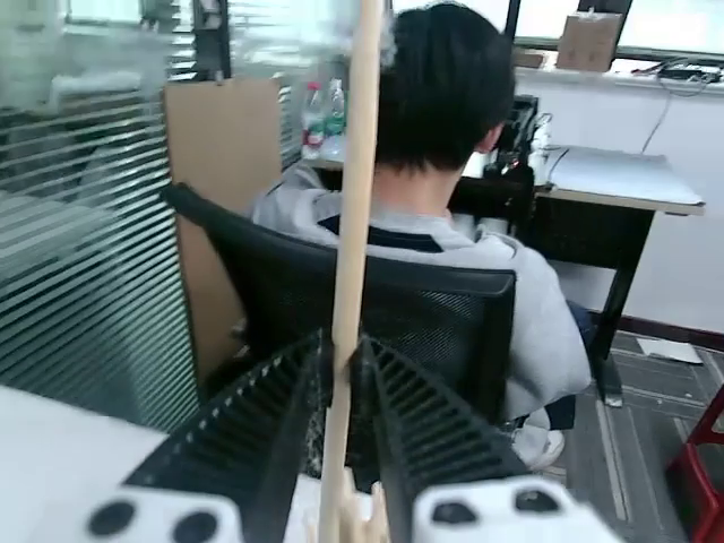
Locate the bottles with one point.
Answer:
(335,114)

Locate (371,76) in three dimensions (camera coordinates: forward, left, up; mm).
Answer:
(112, -3, 41)

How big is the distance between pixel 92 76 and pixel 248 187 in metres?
0.394

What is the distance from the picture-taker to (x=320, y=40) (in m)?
1.450

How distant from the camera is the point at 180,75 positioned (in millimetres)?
921

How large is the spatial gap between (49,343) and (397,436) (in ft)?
2.635

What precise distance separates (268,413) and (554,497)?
0.170ft

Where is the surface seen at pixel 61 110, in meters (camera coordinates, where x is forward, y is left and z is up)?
(0.720, 0.410, 0.215)

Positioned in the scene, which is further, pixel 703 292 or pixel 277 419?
pixel 703 292

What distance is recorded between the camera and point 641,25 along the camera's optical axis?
187.1 centimetres

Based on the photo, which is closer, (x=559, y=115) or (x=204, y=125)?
(x=204, y=125)

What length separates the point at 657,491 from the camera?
147.7cm

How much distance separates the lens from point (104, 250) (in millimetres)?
819

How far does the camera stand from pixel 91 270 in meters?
0.802

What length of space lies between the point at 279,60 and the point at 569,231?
3.417 ft

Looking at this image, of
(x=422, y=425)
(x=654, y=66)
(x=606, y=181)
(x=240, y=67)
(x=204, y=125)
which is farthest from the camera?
(x=654, y=66)

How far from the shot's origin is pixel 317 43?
143.3 cm

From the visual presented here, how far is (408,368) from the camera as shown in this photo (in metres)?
0.111
